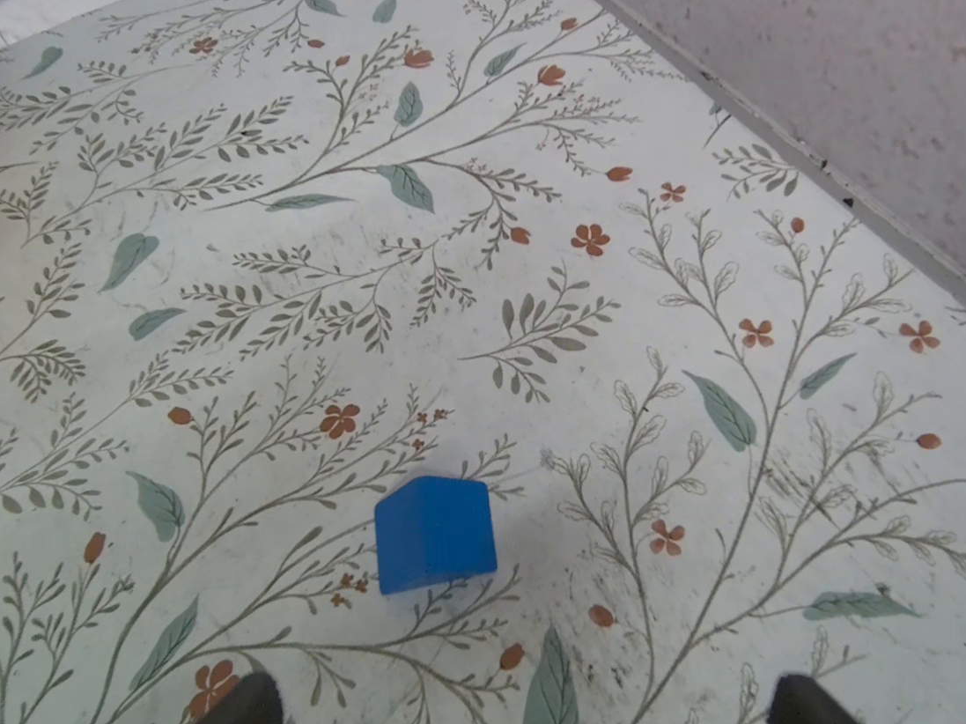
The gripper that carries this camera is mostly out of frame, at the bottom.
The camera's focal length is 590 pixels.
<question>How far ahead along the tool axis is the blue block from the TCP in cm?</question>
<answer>Roughly 8.5cm</answer>
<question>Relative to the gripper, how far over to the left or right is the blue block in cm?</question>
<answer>Left 3.0cm</answer>
